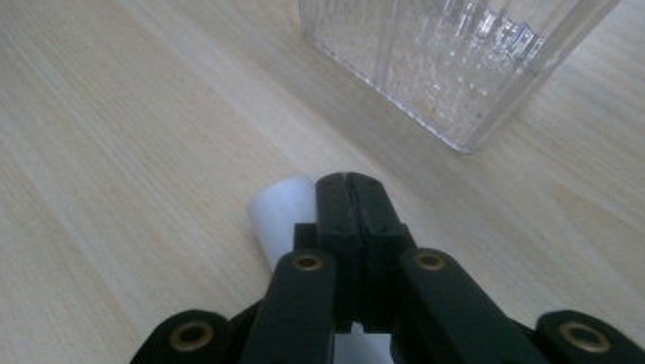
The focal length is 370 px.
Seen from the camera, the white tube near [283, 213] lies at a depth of 4.3 inches.
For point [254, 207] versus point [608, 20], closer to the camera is point [254, 207].
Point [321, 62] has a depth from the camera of 6.7 inches.
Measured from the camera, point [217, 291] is 5.1 inches away.
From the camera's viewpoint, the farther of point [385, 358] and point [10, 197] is point [10, 197].
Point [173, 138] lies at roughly 6.1 inches from the camera.
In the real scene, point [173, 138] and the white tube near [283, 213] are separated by 2.9 inches, point to point.
